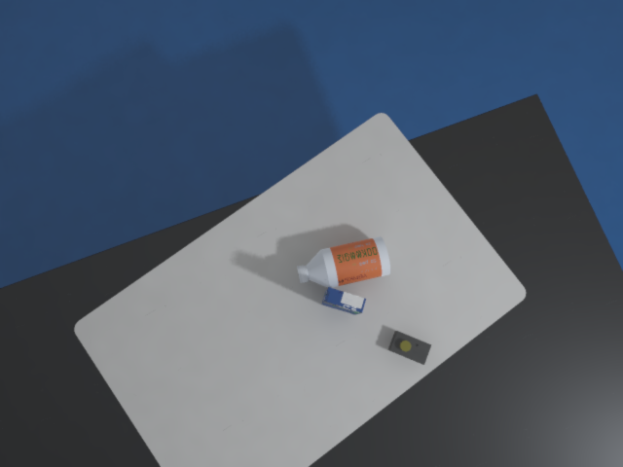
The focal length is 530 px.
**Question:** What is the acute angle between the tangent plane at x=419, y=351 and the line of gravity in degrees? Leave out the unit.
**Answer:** 89

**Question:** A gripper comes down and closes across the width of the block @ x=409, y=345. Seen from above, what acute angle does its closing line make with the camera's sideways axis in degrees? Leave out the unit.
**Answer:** 72

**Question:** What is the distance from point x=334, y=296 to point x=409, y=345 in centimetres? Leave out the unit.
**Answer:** 18.1

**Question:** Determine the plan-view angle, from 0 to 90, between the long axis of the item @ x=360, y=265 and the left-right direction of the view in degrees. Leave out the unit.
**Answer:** 13

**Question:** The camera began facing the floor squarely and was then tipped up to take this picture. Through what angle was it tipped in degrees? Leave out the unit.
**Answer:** 10

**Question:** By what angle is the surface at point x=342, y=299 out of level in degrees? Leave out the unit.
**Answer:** 0

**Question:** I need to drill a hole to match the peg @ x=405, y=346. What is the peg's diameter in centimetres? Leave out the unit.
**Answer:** 1.8

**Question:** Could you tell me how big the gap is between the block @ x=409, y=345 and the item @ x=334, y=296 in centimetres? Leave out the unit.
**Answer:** 7.6

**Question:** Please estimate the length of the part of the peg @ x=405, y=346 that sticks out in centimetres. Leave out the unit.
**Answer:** 0.8

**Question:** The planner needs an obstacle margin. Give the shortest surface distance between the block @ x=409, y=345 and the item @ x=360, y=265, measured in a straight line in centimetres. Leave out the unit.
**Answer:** 9.7

